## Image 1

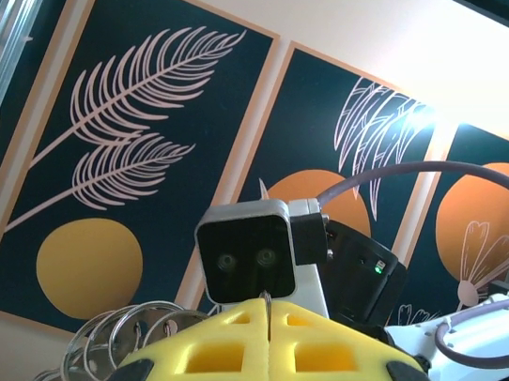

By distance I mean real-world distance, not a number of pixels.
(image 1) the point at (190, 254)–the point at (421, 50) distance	23 in.
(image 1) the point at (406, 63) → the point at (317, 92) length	7 in.
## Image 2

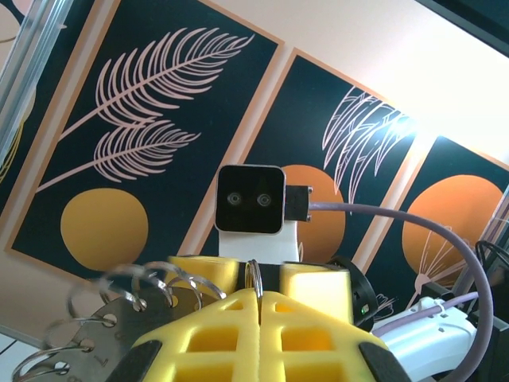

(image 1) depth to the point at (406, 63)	27 in.
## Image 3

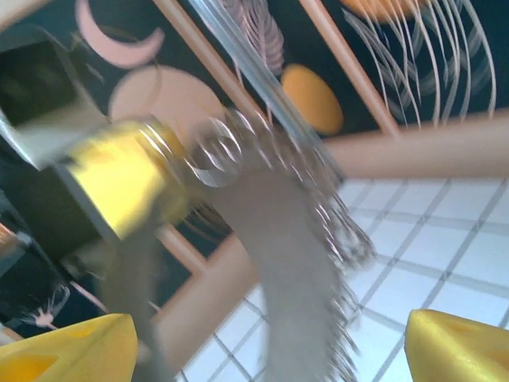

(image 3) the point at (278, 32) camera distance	29 in.
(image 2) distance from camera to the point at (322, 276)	4 in.
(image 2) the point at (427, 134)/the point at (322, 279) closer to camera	The point at (322, 279).
